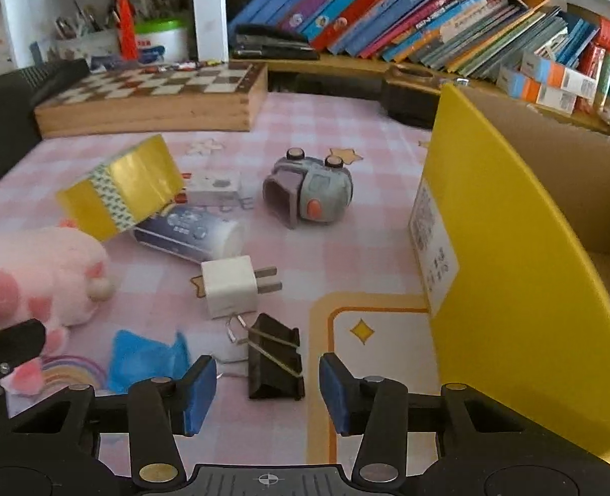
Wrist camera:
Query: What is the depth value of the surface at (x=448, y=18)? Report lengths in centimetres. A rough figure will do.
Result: 48 centimetres, roughly.
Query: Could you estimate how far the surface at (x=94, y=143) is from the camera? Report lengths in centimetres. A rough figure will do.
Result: Looks like 38 centimetres.
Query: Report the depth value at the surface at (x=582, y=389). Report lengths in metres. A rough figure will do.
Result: 0.08 metres, roughly.
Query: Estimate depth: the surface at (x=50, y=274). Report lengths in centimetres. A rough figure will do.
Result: 15 centimetres or so.
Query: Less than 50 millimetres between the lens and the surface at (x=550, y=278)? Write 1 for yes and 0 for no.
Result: 0
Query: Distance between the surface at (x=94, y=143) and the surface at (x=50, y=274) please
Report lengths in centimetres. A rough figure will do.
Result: My estimate is 28 centimetres.
